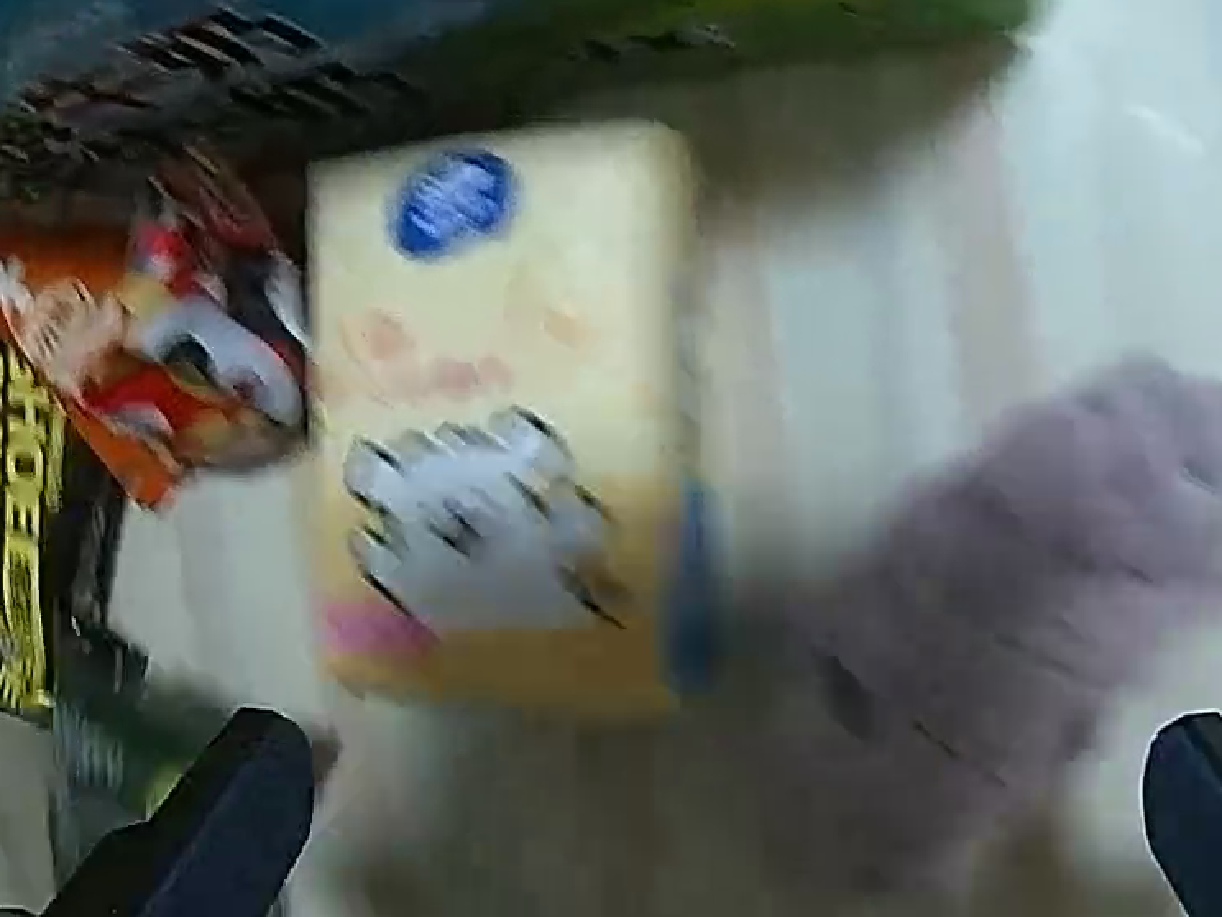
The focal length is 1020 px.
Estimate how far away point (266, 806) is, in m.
0.09
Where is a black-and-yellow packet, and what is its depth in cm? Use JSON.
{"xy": [20, 529], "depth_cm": 19.1}
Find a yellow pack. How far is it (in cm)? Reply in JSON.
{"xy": [503, 414], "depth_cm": 14.7}
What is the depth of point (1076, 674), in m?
0.16
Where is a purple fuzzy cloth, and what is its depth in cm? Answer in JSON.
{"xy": [1063, 597], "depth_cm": 16.0}
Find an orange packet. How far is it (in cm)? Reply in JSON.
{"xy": [160, 365], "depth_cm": 16.6}
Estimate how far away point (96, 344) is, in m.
0.17
